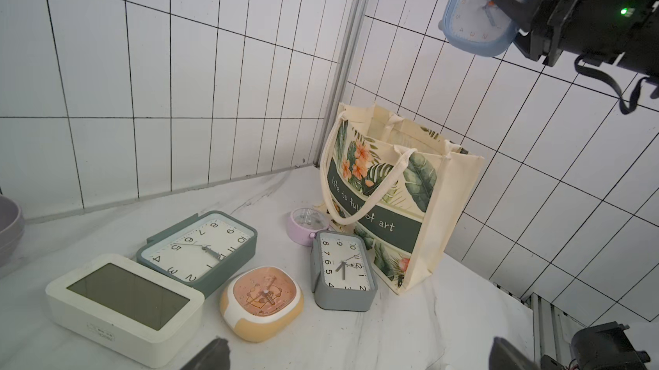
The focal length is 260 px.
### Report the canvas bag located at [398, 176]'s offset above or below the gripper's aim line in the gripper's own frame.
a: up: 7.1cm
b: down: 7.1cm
b

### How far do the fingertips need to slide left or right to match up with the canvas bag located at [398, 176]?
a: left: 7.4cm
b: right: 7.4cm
b

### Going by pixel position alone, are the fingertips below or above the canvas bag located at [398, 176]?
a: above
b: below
b

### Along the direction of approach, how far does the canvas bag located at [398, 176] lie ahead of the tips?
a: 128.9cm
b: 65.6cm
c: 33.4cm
c

